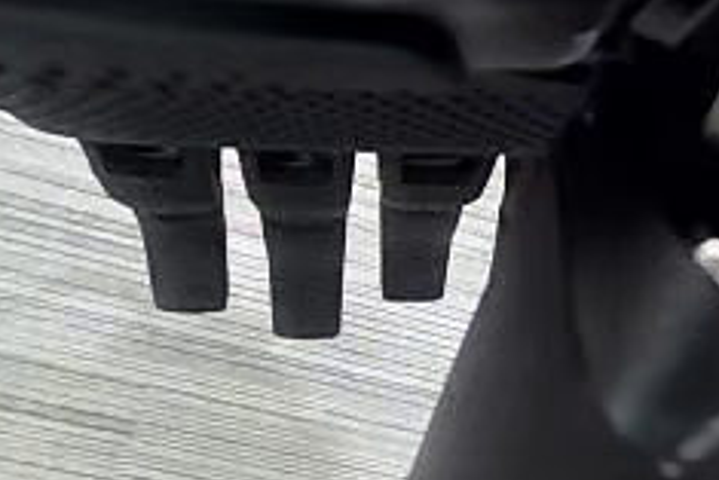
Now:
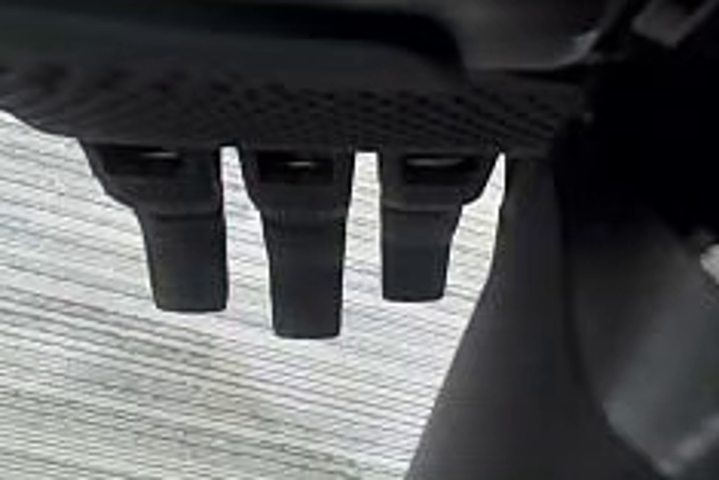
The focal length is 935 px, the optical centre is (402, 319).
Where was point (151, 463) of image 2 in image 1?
[148, 373]
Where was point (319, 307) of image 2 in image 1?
on the gripper
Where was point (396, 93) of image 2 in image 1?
on the gripper
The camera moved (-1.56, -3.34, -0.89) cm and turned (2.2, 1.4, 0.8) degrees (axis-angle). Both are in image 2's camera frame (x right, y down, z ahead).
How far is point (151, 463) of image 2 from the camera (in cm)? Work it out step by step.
In image 1: (148, 373)
Lens distortion: small
Without the rotation = (148, 373) rotated by (-2.2, -1.4, -0.8) degrees = (124, 413)
Shift in y = 413 - 463 = -50 px
Pixels from centre = 413 - 319 = 94 px
Depth = (focal length × move down - pixels from centre × move ahead) / shift = (935 × (-3.34) - 94 × (-0.89)) / (-50) = (-3122.9 - (-83.66)) / (-50) = -3039.24 / (-50) = 60.8 cm
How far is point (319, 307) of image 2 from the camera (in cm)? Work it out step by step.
In image 1: it moves with the camera, so can't triangulate
Depth by eye ≈ 22.8 cm
